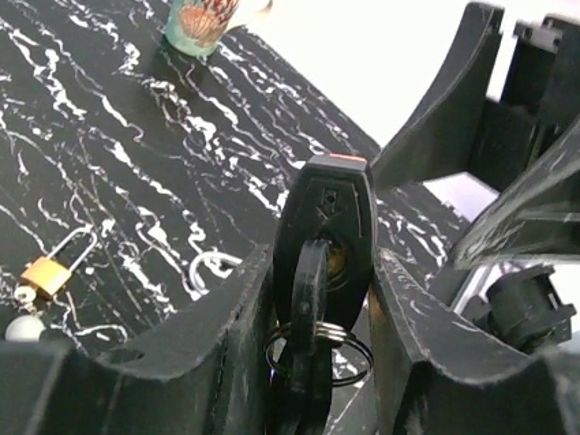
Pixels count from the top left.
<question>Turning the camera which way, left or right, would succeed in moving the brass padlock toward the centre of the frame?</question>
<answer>Left</answer>
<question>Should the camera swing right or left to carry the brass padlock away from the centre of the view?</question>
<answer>Right</answer>
